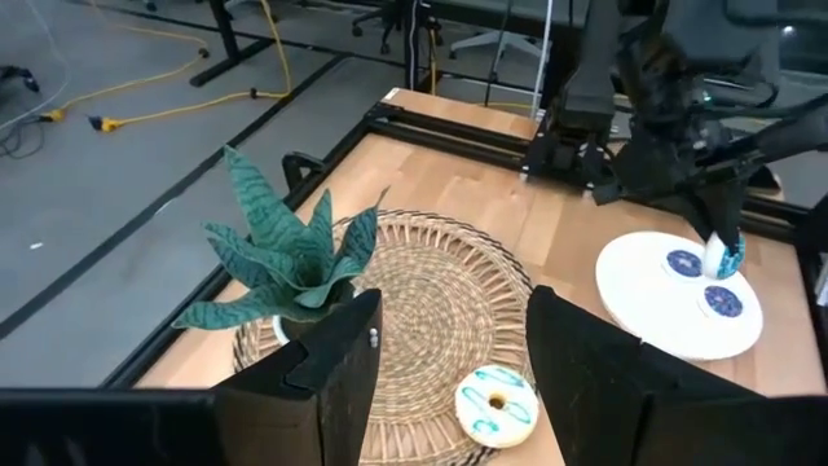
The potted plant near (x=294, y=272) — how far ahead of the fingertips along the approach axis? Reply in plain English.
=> About 9.9 inches.
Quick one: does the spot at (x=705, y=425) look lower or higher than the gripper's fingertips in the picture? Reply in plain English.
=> The spot at (x=705, y=425) is lower in the picture.
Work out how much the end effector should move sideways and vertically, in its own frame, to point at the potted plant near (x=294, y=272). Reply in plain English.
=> Move the gripper 4.9 inches left and 4.1 inches down.
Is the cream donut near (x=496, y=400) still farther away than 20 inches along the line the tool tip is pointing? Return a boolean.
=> false
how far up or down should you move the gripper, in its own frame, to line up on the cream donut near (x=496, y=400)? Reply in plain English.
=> Target offset 9.9 inches down.
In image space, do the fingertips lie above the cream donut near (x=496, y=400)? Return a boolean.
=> True.
